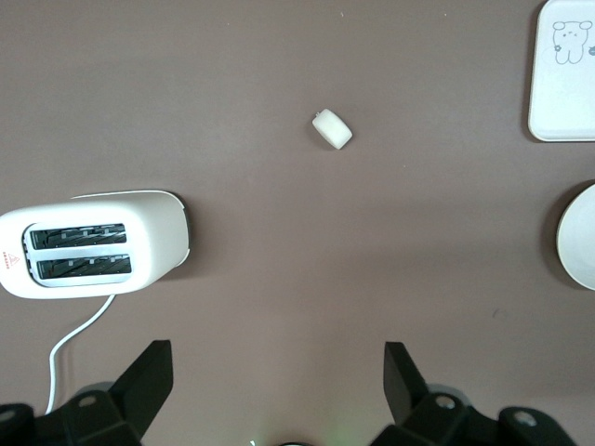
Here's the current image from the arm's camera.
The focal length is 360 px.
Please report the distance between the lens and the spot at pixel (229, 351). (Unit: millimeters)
667
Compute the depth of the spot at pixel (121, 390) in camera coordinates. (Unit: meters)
0.115
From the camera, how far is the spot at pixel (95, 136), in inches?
23.9
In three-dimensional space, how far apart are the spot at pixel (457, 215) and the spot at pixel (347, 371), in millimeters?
347
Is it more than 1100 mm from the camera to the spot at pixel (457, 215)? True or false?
False.
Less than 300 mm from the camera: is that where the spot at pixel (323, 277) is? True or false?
False.
